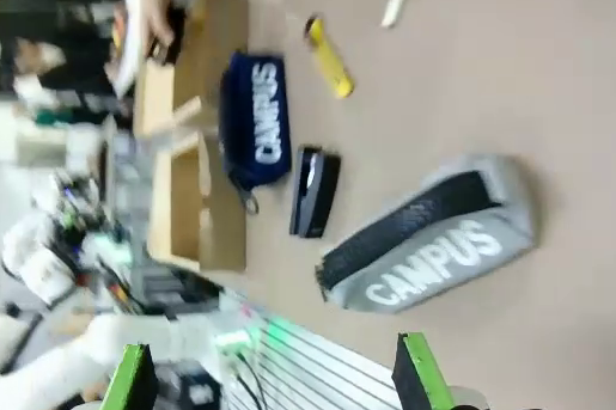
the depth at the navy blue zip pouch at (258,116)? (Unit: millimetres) 620 millimetres
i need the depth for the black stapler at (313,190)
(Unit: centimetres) 52.1 centimetres
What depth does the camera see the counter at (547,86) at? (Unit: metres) 0.277 metres
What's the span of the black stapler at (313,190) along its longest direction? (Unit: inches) 4.5 inches
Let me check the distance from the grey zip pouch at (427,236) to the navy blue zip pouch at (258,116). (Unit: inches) 14.6 inches
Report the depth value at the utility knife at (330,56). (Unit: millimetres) 511 millimetres
